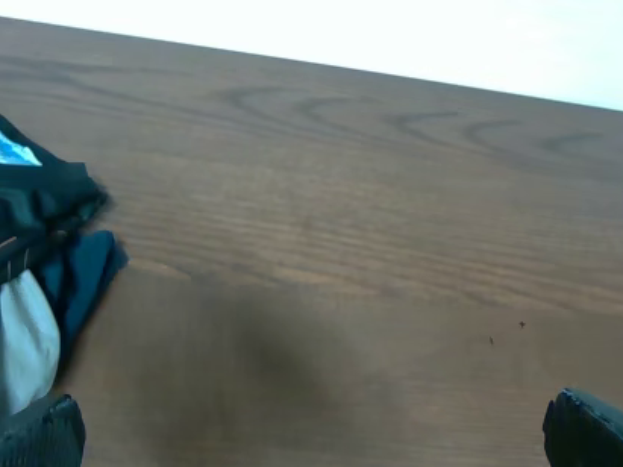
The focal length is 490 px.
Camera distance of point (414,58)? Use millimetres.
roughly 625 millimeters

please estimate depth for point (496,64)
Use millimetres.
roughly 630 millimeters

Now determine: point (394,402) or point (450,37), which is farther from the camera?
point (450,37)

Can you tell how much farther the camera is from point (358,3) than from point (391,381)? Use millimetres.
roughly 196 millimeters

